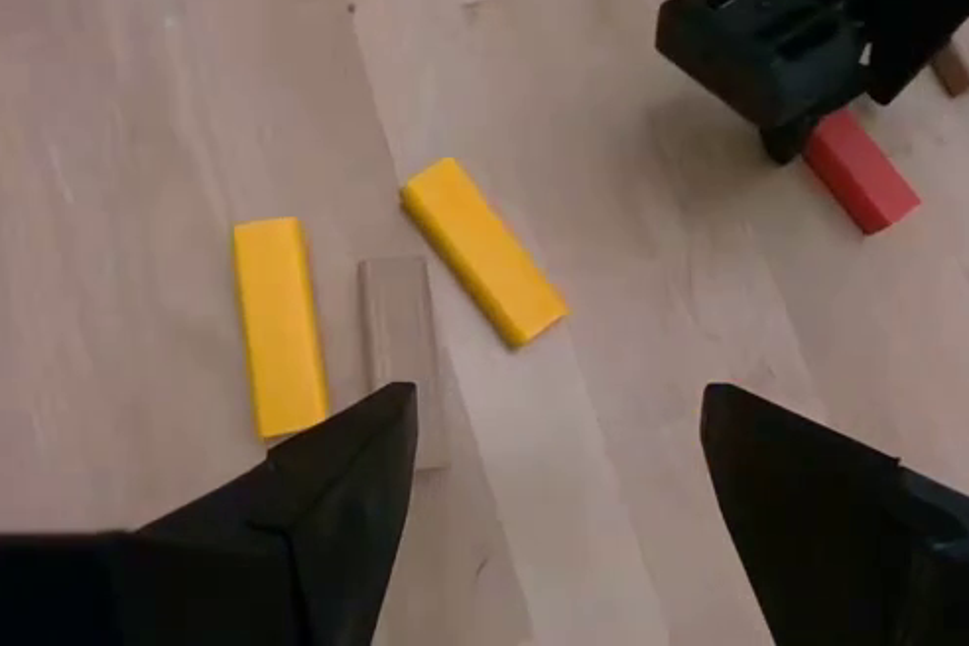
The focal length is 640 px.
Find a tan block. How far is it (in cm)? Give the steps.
Position in the image: (398, 339)
Edges: (370, 368), (438, 360)
Size in the image = sqrt((438 - 370)**2 + (368 - 360)**2) = 68 px
Physical size ~ 2.5 cm
Distance = focal length * physical size / size in the image = 640 * 2.5 / 68 = 23.5 cm
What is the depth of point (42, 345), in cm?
21.4
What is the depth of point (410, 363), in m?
0.227
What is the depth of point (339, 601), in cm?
7.0
